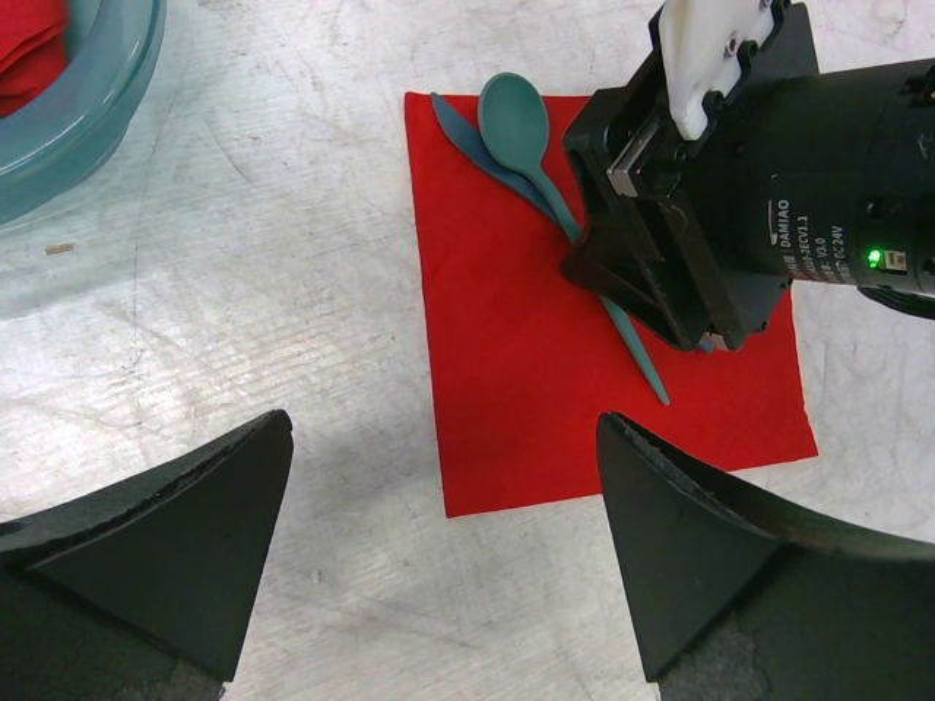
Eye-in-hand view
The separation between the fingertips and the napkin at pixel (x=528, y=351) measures 13.1 cm.
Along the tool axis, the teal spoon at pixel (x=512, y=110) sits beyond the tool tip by 18.6 cm.
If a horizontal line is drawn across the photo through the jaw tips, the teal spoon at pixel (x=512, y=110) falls above it.
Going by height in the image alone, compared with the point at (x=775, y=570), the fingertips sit higher.
